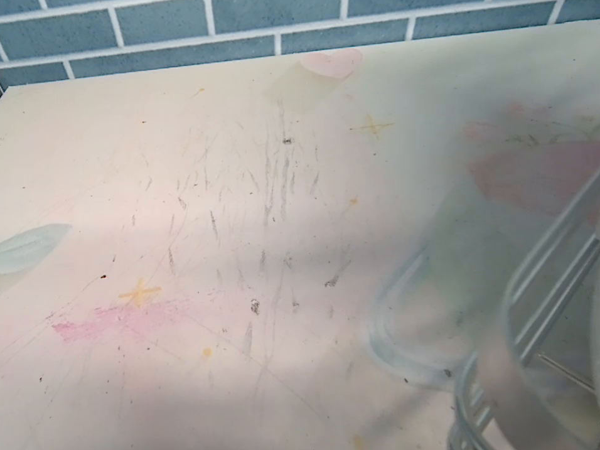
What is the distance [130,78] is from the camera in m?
0.382

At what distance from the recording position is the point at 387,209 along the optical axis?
267 mm

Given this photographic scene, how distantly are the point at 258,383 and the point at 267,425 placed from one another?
1.8cm

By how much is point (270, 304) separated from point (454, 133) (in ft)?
0.584

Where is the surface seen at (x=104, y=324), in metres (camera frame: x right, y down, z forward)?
(-0.106, 0.051, 0.210)

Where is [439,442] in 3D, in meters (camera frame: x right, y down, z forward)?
(0.053, 0.081, 0.179)

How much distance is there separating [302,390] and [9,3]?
0.424m

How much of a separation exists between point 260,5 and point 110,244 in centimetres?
26.4

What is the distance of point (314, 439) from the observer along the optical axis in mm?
177

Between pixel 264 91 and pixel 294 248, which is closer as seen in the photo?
pixel 294 248

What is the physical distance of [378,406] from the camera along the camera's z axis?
187 mm

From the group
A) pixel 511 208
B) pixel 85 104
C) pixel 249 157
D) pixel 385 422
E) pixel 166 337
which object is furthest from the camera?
pixel 85 104

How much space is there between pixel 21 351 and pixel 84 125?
0.201 meters

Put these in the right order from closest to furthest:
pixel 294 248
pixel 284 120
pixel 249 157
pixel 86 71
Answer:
1. pixel 294 248
2. pixel 249 157
3. pixel 284 120
4. pixel 86 71

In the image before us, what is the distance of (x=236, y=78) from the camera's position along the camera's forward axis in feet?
1.230

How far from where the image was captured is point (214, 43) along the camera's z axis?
0.417m

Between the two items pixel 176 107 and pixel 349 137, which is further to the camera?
pixel 176 107

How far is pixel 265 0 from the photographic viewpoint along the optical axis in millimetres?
398

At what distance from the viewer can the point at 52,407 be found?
0.592ft

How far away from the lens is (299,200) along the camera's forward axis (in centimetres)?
27.3

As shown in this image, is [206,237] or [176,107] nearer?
[206,237]

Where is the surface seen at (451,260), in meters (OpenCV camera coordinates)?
(0.076, 0.018, 0.242)

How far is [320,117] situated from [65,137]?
0.210 meters
